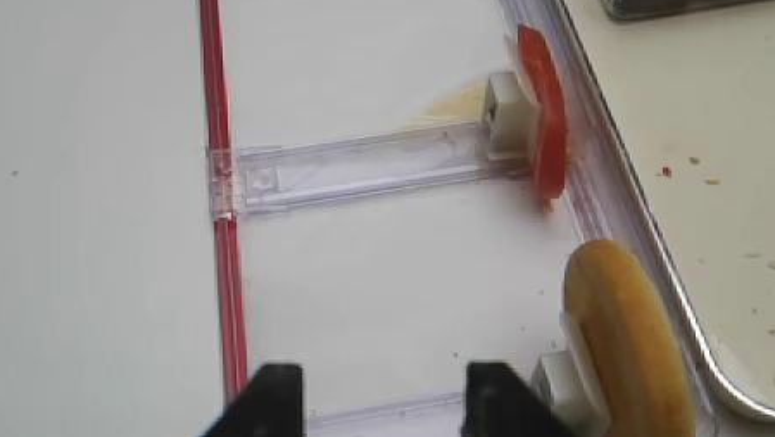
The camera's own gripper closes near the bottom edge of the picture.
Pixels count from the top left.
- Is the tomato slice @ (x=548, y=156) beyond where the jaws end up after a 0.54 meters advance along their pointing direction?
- No
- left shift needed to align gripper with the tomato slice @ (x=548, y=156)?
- No
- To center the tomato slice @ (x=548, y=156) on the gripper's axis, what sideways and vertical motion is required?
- 0.073 meters to the right, then 0.033 meters down
